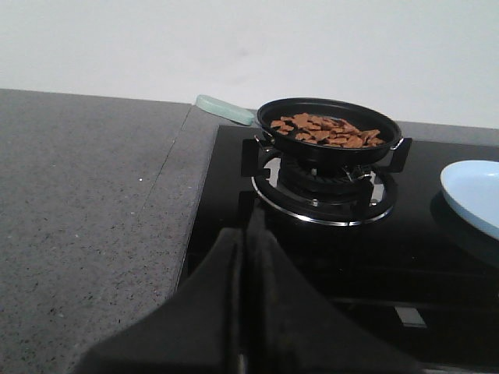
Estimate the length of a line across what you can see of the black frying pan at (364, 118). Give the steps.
True size: about 14.7 cm
Edges: (258, 122), (395, 144)
Size in pixels = sqrt((395 - 258)^2 + (144 - 122)^2) = 139 px
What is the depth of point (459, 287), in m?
0.34
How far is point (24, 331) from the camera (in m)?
0.28
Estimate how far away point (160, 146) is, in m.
0.55
